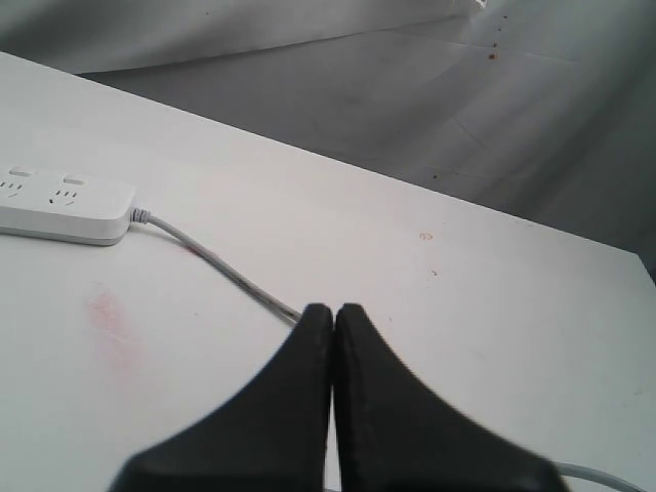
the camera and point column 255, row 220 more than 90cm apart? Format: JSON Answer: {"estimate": false}
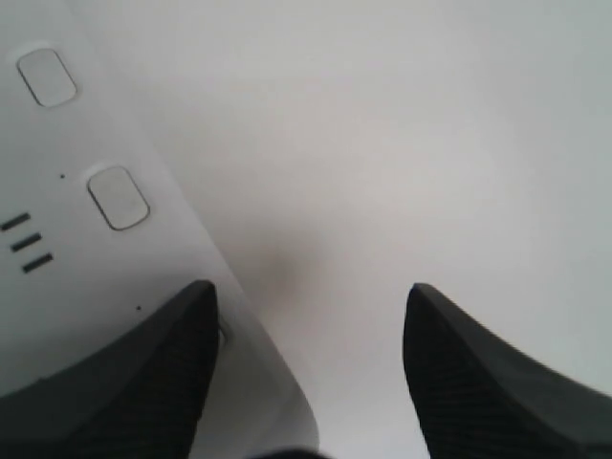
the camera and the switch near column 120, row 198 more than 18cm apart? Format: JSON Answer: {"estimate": false}
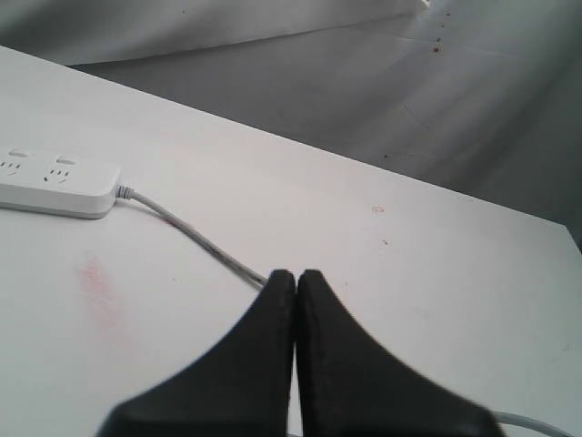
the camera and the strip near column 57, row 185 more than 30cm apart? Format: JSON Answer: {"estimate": true}
